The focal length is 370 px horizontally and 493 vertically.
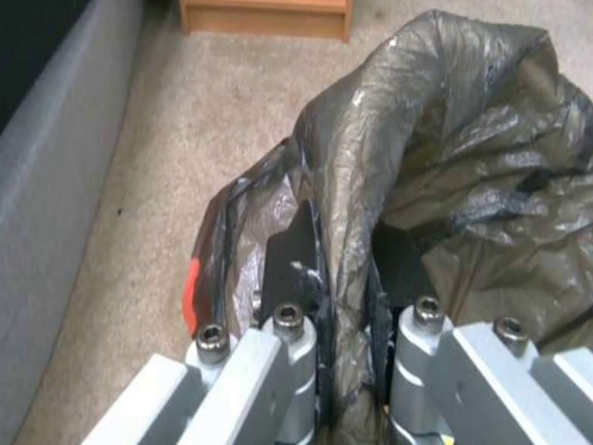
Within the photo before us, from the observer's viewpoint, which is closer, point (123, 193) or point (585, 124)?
point (585, 124)

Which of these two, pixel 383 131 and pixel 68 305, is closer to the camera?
pixel 383 131

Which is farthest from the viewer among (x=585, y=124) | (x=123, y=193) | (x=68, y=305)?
(x=123, y=193)

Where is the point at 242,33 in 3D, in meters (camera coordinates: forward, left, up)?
(0.899, 0.131, 0.341)

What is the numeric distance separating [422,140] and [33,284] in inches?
18.44

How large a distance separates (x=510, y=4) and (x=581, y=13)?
19.2 cm

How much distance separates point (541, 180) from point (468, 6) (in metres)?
0.985

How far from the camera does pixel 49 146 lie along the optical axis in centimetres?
45.6

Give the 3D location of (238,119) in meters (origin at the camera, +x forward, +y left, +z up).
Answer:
(0.746, 0.116, 0.154)

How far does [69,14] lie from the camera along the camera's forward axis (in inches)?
20.00

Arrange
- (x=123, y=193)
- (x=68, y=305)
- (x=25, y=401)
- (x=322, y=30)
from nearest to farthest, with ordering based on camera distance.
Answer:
(x=25, y=401)
(x=68, y=305)
(x=123, y=193)
(x=322, y=30)

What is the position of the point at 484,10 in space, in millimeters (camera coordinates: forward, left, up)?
(1034, -512, 434)

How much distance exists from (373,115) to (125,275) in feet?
1.680

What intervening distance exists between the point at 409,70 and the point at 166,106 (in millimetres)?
691

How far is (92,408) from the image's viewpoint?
449mm

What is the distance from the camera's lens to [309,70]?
841mm

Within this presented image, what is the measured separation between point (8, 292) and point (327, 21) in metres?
0.752

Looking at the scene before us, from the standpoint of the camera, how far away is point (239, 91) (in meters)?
0.791

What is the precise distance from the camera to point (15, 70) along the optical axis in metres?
0.410

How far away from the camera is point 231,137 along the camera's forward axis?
0.718 m

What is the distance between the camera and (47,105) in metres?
0.460

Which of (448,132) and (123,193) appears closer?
(448,132)

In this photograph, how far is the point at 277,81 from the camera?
81.5 cm
